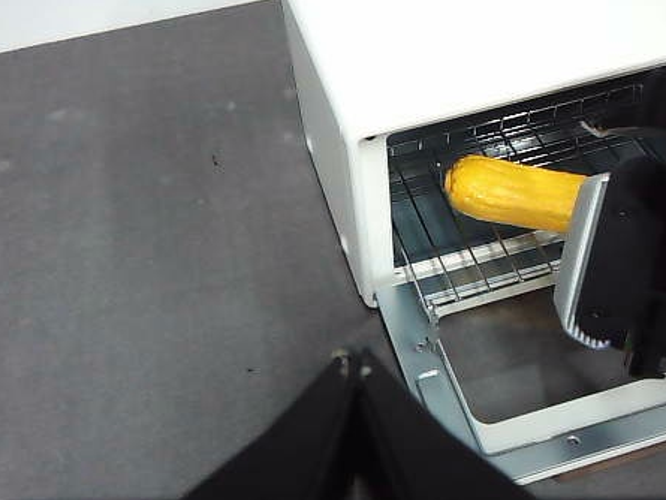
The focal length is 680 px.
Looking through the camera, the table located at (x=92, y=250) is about 61 cm away.
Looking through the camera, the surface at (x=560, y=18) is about 42 cm away.
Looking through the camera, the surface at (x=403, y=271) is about 48 cm away.
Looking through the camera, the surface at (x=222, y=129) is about 70 cm away.
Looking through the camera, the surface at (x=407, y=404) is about 10 cm away.
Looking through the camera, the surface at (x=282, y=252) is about 59 cm away.
